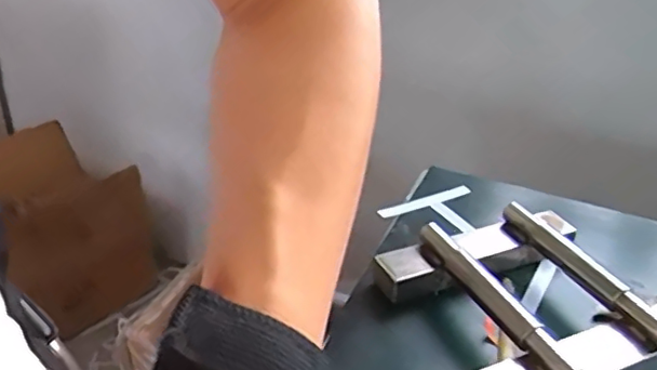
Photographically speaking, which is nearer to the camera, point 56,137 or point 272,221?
point 272,221

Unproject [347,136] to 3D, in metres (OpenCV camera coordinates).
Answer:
(0.007, -0.017, 0.227)

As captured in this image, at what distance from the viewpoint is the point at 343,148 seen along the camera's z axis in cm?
22.4

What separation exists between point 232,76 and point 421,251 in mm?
330

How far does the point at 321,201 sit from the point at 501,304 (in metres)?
0.306

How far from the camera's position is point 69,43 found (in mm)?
1427

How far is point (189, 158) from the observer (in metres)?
1.452

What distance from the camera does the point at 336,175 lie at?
222mm

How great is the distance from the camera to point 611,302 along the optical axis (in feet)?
1.644

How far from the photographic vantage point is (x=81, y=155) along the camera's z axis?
5.108 feet

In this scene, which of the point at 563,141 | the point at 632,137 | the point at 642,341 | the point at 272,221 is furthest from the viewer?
the point at 563,141

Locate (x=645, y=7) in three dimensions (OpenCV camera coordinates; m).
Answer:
(0.574, -0.322, 1.160)

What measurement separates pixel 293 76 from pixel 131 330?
2.501 feet

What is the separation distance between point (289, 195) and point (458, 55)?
1.523 metres

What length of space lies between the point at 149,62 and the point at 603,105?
991 mm

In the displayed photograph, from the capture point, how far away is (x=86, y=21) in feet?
4.567

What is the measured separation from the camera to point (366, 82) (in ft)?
0.813

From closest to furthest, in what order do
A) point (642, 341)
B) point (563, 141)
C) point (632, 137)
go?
point (642, 341) → point (632, 137) → point (563, 141)

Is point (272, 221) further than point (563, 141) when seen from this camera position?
No

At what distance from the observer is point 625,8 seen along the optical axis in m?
1.203

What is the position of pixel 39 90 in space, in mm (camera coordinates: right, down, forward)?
(-688, -225, 1498)

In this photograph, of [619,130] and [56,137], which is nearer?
[619,130]

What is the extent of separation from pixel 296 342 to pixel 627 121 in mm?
1345
